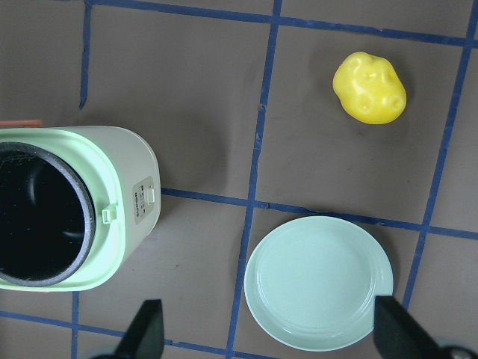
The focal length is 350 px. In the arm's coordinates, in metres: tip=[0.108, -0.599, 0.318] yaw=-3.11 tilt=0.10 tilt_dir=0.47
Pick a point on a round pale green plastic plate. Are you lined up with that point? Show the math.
Round pale green plastic plate: at (317, 272)
Spot straight below the gripper: (270, 190)
Gap right in the picture ≈ 0.065 m
Gap up in the picture ≈ -0.118 m
Picture right, in the arm's axes = (cos(yaw), sin(yaw)) = (cos(-3.11), sin(-3.11)) = (-1.000, -0.032)
Picture up, in the arm's axes = (-sin(yaw), cos(yaw)) = (0.032, -1.000)
Move = gap right × picture right + gap up × picture up = 0.065 × (-1.000, -0.032) + (-0.118) × (0.032, -1.000) = (-0.069, 0.116) m
Goal = tip + move = (0.108, -0.599) + (-0.069, 0.116) = (0.039, -0.483) m
Length of the move = √((-0.069)² + 0.116²) = 0.135 m
Lined up (within 0.02 m)? 0.135 ≥ 0.02, so no
